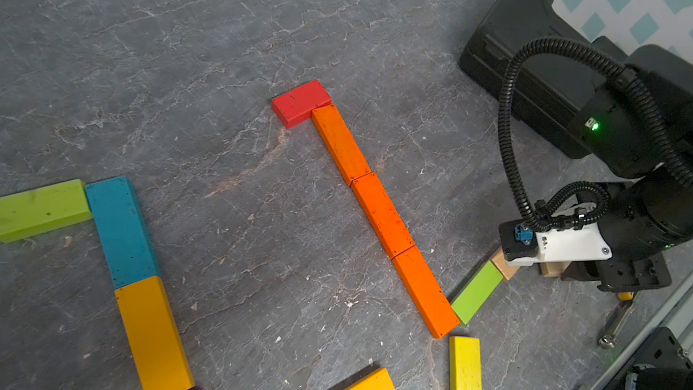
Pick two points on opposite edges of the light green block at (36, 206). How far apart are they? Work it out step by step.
Actual size ≈ 3.3 cm
Edge pixels: (32, 189), (43, 232)
Size in pixels = √((43 - 32)² + (232 - 189)²) = 44 px
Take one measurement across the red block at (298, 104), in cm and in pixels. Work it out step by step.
Actual size ≈ 6.3 cm
Edge pixels: (277, 116), (325, 90)
Size in pixels = √((325 - 277)² + (116 - 90)²) = 55 px
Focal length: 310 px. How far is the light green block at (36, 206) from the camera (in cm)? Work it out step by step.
Depth = focal length · actual size / size in pixels = 310 · 3.3 / 44 = 23.2 cm
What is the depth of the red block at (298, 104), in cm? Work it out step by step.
Depth = focal length · actual size / size in pixels = 310 · 6.3 / 55 = 35.5 cm
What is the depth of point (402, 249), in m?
0.328
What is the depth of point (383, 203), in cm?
33.9
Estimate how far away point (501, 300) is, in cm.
35.9
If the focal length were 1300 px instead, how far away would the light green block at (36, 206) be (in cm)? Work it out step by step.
Depth = focal length · actual size / size in pixels = 1300 · 3.3 / 44 = 97.5 cm
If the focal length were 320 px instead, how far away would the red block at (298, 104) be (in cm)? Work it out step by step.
Depth = focal length · actual size / size in pixels = 320 · 6.3 / 55 = 36.7 cm
